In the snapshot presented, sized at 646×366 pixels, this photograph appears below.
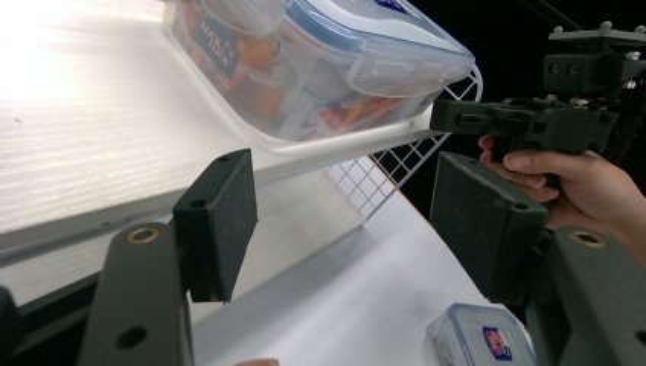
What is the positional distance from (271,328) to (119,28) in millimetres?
269

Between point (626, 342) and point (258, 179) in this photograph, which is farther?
point (258, 179)

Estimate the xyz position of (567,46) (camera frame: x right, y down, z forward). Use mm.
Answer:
(204, -113, 271)

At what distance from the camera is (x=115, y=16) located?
0.175m

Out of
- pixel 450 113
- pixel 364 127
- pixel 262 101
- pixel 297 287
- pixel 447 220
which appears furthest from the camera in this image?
pixel 297 287

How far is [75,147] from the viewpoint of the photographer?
0.362 feet

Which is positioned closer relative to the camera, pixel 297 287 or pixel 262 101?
pixel 262 101

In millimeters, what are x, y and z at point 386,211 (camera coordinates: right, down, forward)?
(105, 47, 538)

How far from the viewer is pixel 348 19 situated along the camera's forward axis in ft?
0.435

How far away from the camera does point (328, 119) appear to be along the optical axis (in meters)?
0.170

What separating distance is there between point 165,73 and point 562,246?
0.173m

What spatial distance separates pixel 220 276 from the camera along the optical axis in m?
0.077

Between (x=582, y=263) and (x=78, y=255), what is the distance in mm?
315

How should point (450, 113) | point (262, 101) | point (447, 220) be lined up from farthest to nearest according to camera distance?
point (450, 113) > point (262, 101) > point (447, 220)

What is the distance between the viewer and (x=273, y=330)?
313mm

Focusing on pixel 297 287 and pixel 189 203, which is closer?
pixel 189 203

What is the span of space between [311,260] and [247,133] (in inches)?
10.28

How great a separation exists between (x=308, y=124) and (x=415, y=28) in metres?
0.087

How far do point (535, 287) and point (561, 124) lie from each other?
211 millimetres

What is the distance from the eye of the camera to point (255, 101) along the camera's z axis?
0.152 meters

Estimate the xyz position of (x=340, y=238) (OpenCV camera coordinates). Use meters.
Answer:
(0.025, 0.074, 0.434)

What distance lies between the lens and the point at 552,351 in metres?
0.066

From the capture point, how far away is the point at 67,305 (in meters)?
0.061
